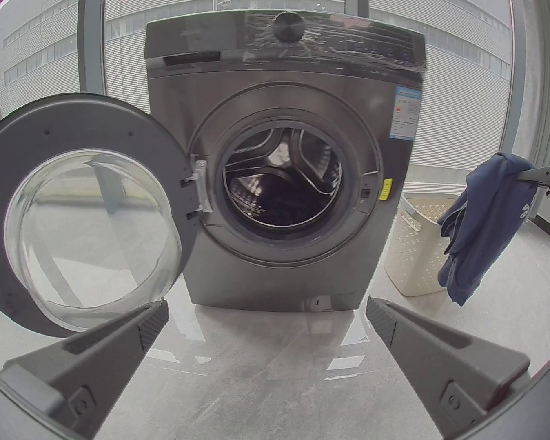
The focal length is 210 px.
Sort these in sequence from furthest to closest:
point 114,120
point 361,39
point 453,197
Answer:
point 453,197
point 361,39
point 114,120

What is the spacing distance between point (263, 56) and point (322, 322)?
0.774 metres

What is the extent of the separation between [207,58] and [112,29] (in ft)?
4.052

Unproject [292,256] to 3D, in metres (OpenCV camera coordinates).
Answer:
(0.048, 0.101, 0.581)

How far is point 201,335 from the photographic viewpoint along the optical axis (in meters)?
0.628

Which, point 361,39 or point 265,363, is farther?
point 265,363

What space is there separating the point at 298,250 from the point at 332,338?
34.2 cm

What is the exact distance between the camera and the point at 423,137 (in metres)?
1.149

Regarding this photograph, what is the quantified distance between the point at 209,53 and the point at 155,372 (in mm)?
816

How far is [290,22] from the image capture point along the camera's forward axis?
27.9 cm

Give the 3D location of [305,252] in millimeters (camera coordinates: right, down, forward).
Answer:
(83, 88, 574)

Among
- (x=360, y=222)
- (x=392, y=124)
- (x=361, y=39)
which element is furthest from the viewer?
(x=360, y=222)

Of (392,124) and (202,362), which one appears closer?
(392,124)

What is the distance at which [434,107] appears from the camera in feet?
3.434

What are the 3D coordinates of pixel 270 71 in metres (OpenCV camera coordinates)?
(-0.006, -0.274, 0.337)

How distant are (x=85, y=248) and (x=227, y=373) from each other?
0.501 meters

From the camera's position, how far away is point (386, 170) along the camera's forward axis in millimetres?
446

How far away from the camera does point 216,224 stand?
1.749 feet

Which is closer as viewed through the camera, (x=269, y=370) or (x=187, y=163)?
(x=187, y=163)

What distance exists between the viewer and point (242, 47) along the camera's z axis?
30.5 centimetres

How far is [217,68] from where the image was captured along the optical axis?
0.331 m

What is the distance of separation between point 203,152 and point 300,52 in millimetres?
285

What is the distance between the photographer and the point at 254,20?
0.284 metres
